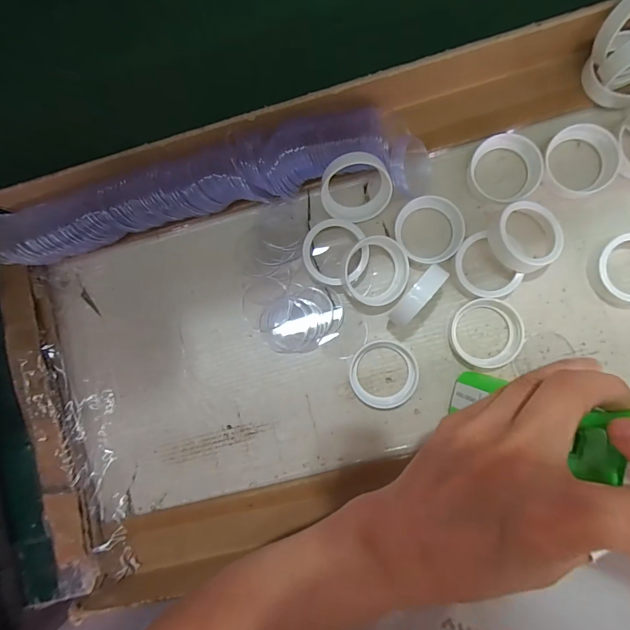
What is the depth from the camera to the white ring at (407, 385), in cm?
30.6
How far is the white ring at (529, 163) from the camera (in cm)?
29.9
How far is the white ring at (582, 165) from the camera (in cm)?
29.3
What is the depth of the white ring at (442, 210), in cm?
30.3
